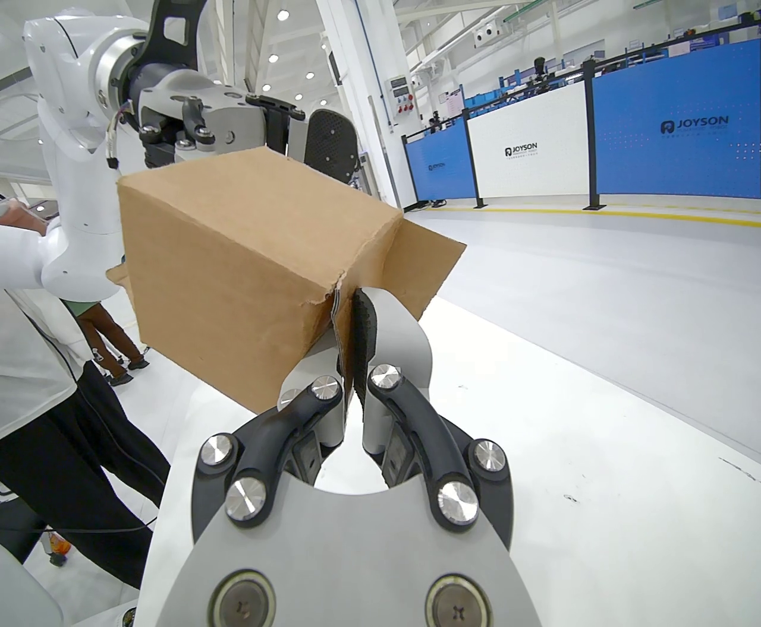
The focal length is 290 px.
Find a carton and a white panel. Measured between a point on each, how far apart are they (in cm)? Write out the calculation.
Carton: at (237, 261), depth: about 9.2 cm
White panel: at (523, 174), depth: about 295.8 cm
Difference across the image: about 233.8 cm
Depth difference = 295.8 - 9.2 = 286.6 cm
Straight-line distance = sqrt(difference across the image^2 + depth difference^2) = sqrt(233.8^2 + 286.6^2) = 369.9 cm
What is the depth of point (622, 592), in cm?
17.8
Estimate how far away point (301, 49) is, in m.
4.732
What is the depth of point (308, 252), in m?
0.096
